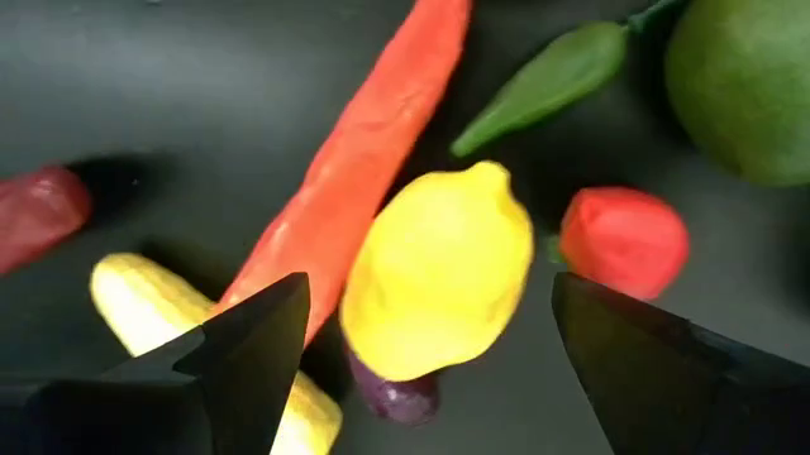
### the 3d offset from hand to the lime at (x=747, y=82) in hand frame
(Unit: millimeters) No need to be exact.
62 millimetres right, 54 millimetres up and 4 millimetres back to reach the lime at (x=747, y=82).

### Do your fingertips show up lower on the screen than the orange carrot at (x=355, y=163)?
Yes.

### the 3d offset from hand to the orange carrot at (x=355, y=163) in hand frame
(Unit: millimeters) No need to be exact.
25 millimetres left, 30 millimetres up and 27 millimetres forward to reach the orange carrot at (x=355, y=163).

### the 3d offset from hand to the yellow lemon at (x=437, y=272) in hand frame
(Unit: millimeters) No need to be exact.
2 millimetres left, 6 millimetres up and 2 millimetres forward to reach the yellow lemon at (x=437, y=272).

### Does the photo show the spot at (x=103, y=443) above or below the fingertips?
The spot at (x=103, y=443) appears below the fingertips in the photo.

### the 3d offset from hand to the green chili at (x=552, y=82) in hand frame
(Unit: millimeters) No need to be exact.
31 millimetres right, 53 millimetres up and 25 millimetres forward to reach the green chili at (x=552, y=82).

